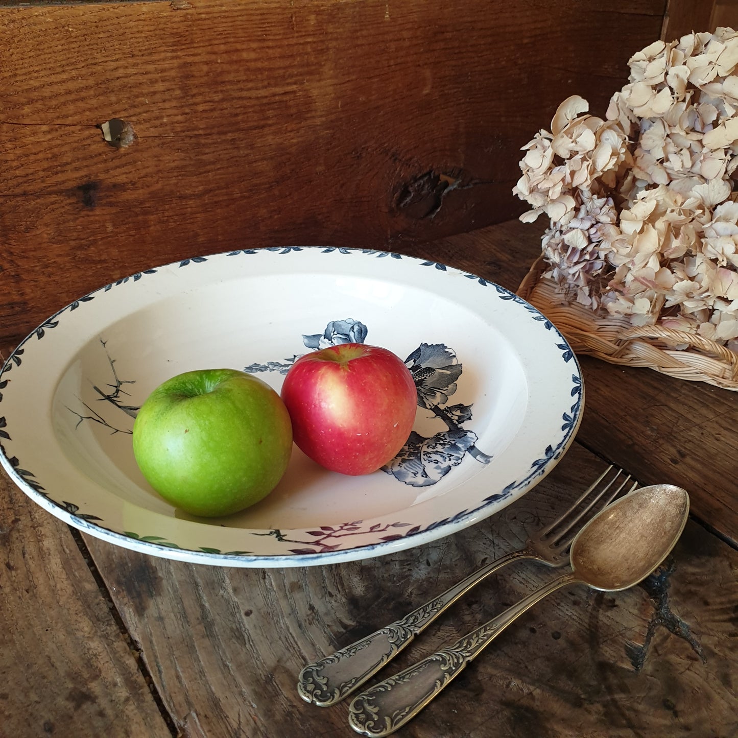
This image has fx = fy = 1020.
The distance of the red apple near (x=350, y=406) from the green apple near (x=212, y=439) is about 71 mm.
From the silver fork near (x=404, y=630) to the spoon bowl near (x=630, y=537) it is 123 mm.
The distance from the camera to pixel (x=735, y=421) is 596 mm.
